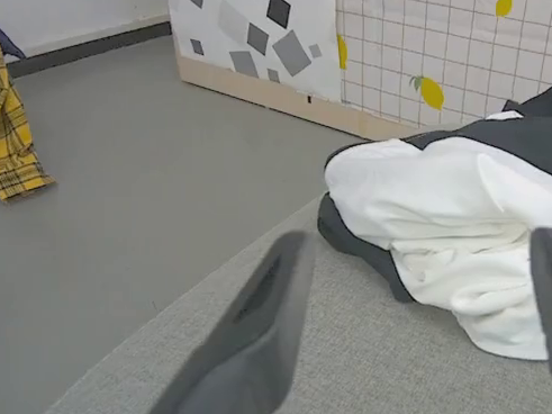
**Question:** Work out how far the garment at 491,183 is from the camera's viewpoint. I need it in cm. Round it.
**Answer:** roughly 27 centimetres

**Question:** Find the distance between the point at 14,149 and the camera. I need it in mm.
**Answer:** roughly 1196 millimetres

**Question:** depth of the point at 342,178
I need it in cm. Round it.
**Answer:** roughly 33 centimetres

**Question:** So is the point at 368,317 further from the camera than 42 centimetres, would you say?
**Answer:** no

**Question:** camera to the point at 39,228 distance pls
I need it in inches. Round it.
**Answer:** roughly 43 inches

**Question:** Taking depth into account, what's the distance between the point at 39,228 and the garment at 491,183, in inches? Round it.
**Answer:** roughly 39 inches

